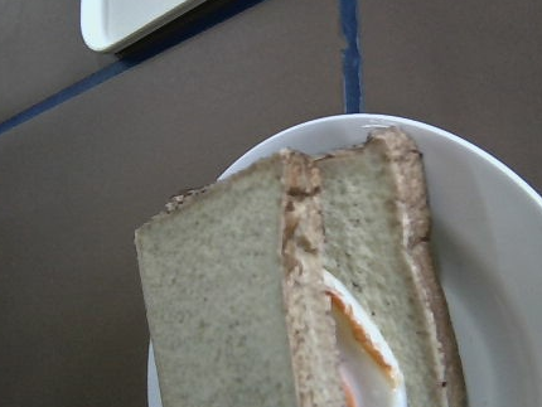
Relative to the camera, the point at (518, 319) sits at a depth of 7.1 in.
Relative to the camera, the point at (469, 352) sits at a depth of 7.6 in.
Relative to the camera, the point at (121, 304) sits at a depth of 14.0 in.
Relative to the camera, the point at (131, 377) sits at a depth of 13.4 in.
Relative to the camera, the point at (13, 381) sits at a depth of 17.2 in.
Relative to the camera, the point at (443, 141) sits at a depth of 7.5 in.
